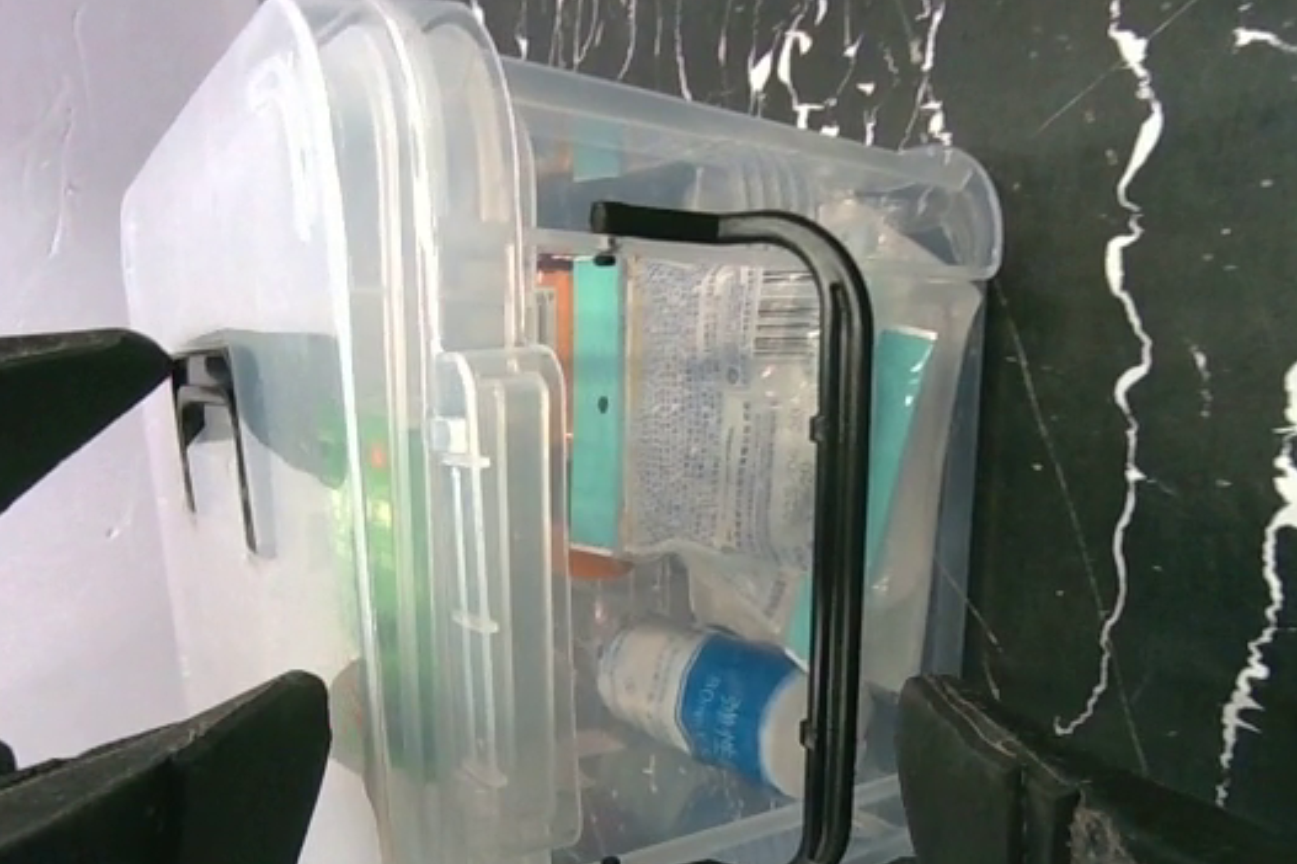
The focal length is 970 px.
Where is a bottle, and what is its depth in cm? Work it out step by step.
Position in the image: (714, 695)
Edge pixels: (690, 751), (736, 637)
Span in pixels = sqrt((736 - 690)^2 + (751 - 637)^2) = 123 px
True span ≈ 3.1 cm
Distance from the camera = focal length * true span / span in pixels = 970 * 3.1 / 123 = 24.4 cm
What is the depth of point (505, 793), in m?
0.134
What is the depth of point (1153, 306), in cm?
17.0
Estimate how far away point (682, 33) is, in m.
0.274
